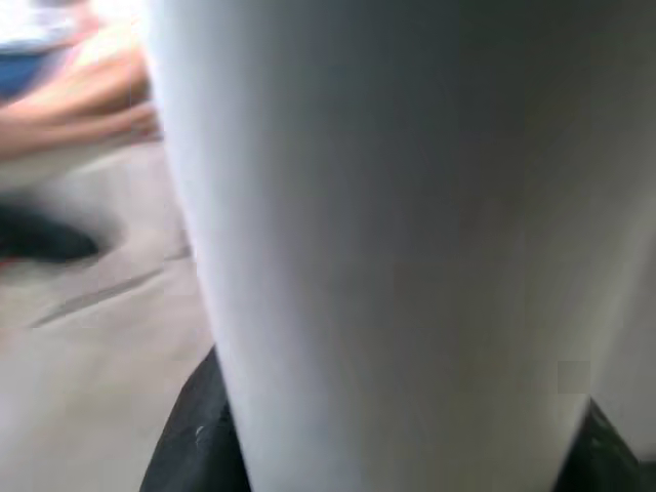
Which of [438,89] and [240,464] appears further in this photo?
[240,464]

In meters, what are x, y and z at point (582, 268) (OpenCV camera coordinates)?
(0.026, 0.003, 0.043)

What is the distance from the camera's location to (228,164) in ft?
0.142

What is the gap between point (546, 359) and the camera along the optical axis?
46mm

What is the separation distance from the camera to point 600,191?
0.130ft

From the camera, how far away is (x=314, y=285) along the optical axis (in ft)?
0.141

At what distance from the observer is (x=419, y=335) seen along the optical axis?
0.144 ft

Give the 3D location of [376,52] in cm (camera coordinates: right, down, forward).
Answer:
(0.4, -1.6, 3.5)

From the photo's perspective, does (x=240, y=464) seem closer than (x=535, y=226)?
No

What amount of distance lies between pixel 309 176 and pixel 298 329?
0.057ft

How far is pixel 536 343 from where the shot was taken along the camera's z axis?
1.74 inches

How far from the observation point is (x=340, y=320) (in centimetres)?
4.4

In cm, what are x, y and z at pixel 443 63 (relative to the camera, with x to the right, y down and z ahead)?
(0.9, -1.5, 3.5)

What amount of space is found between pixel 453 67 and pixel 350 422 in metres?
0.042

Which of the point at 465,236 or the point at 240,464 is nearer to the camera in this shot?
the point at 465,236

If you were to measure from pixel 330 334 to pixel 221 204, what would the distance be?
0.019m

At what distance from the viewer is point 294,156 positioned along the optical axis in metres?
0.039

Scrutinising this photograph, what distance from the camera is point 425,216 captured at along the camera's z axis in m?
0.038

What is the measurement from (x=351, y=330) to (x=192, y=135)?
0.096 ft
